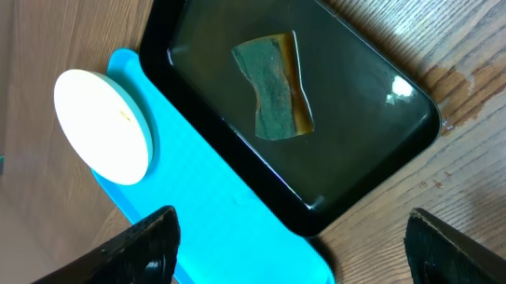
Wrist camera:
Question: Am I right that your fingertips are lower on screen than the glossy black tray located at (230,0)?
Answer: yes

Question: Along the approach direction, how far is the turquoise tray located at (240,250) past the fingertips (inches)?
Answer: 8.8

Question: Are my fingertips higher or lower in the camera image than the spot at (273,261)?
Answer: higher

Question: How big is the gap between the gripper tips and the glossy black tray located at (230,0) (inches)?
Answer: 10.0

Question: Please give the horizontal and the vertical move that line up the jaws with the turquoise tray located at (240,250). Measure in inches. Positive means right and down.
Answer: (-2.7, +10.4)

